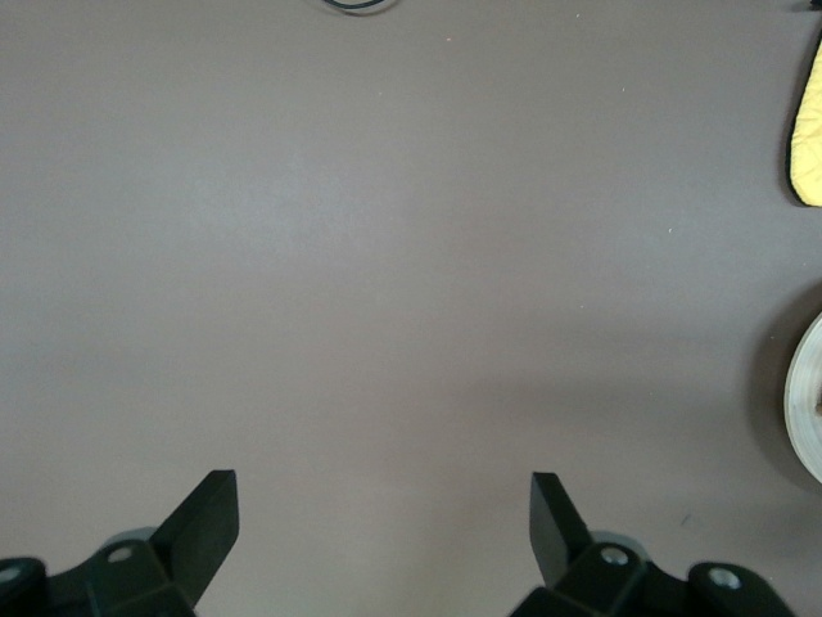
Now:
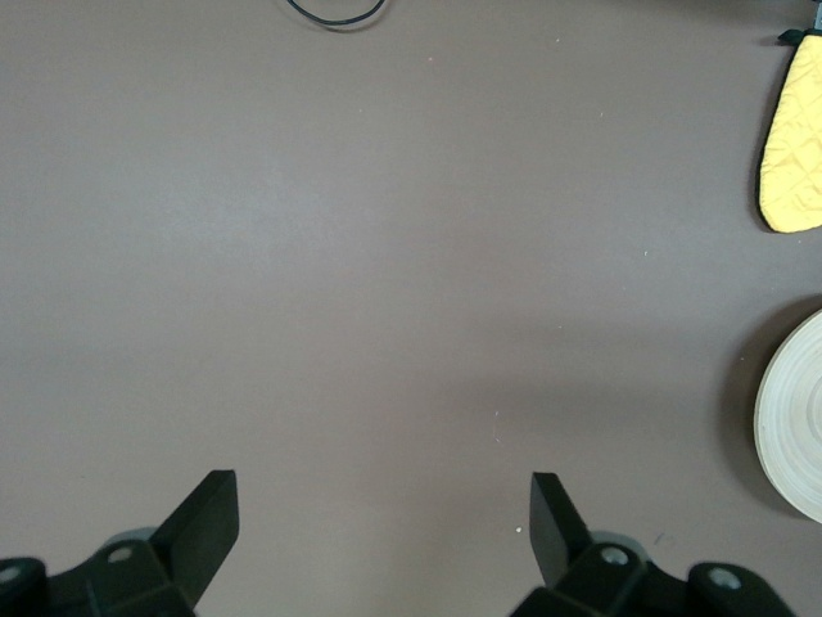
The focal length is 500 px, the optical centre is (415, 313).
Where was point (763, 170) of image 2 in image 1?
[794, 141]
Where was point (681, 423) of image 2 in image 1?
[708, 403]
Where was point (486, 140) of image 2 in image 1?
[505, 120]
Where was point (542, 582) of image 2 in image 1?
on the gripper
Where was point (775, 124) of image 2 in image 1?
[807, 93]
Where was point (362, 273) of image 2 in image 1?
[384, 255]
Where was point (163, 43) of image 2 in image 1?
[187, 33]
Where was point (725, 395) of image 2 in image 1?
[754, 374]
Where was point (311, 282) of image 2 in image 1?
[334, 264]
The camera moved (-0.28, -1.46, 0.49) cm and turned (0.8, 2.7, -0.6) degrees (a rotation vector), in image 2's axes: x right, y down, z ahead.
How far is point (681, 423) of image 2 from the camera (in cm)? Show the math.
Same point in image 1: (708, 403)
Lens distortion: small
Without the rotation = (708, 403) rotated by (-0.8, -2.7, 0.6) degrees = (677, 411)
Shift in y = 411 - 423 = -12 px
Pixels from centre = 411 - 313 = 98 px
Depth = (focal length · move down - pixels from centre · move ahead) / shift = (500 · (-1.46) - 98 · 0.49) / (-12) = (-730 - 48.02) / (-12) = -778.02 / (-12) = 64.8 cm
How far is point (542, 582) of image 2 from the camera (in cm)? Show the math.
Same point in image 1: it moves with the camera, so can't triangulate
Estimated depth ≈ 66.4 cm
